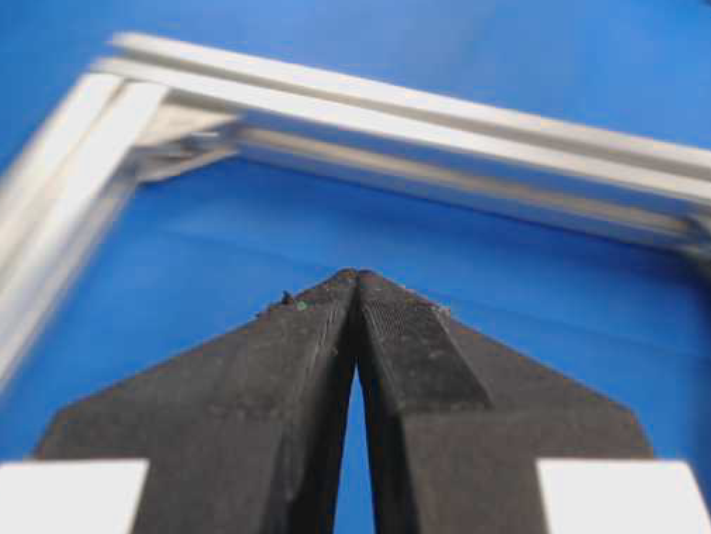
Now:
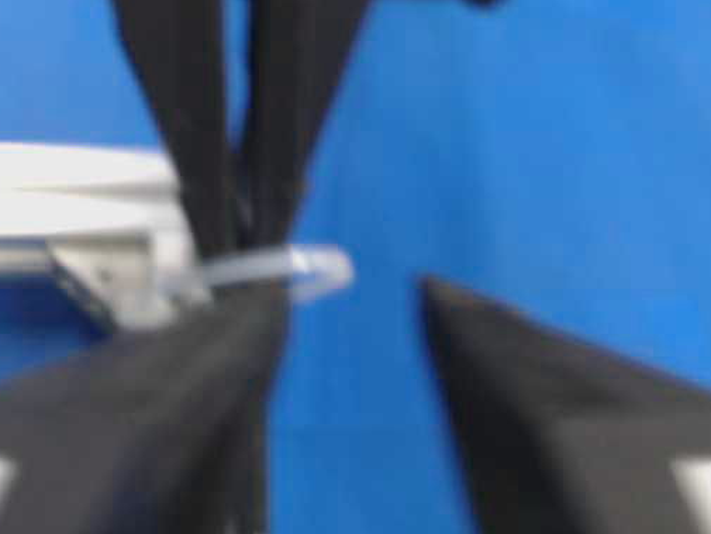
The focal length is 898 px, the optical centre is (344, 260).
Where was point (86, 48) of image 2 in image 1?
[670, 89]
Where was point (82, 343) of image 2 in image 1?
[699, 297]
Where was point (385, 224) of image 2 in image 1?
out of view
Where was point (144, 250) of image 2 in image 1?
out of view
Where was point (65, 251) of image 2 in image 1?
out of view
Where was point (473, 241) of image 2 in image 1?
out of view
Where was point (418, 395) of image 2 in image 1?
out of view
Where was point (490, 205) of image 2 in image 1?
out of view
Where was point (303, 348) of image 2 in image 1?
out of view
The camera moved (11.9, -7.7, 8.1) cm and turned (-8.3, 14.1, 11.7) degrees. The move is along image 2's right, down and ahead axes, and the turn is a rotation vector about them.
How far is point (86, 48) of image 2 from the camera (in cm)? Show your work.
Same point in image 1: (670, 89)
Lens distortion: small
Without the rotation = (670, 89) rotated by (8.3, -14.1, -11.7) degrees = (392, -78)
Shift in x = 392 - 86 = 306 px
Pixels from centre = 392 - 344 = 48 px
Depth = (focal length · move right - pixels from centre · move ahead) / shift = (898 · 11.9 - 48 · 8.1) / 306 = (10686.2 - 388.8) / 306 = 10297.4 / 306 = 33.7 cm
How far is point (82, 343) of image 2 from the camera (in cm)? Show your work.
Same point in image 1: (699, 297)
Lens distortion: small
Without the rotation = (699, 297) rotated by (8.3, -14.1, -11.7) degrees = (452, 121)
Shift in x = 452 - 82 = 370 px
Pixels from centre = 452 - 344 = 108 px
Depth = (focal length · move right - pixels from centre · move ahead) / shift = (898 · 11.9 - 108 · 8.1) / 370 = (10686.2 - 874.8) / 370 = 9811.4 / 370 = 26.5 cm
